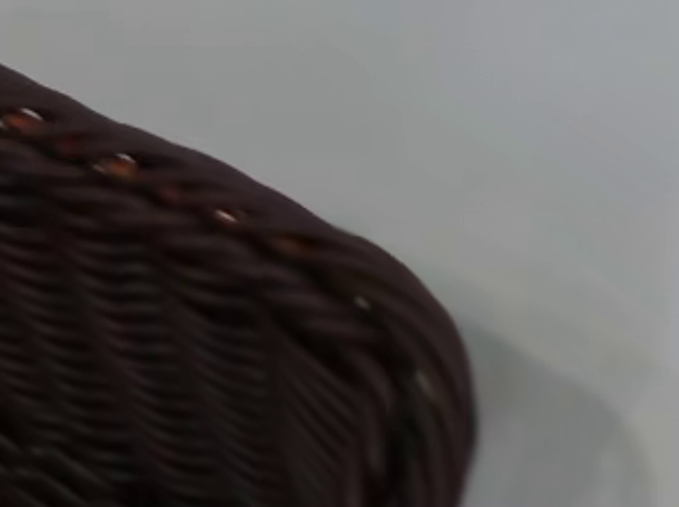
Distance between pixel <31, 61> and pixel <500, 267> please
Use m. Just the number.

0.15

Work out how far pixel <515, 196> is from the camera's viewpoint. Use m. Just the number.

0.33

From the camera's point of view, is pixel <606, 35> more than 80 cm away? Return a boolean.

False

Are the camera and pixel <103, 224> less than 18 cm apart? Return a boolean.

False

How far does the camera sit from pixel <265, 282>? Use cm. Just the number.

21

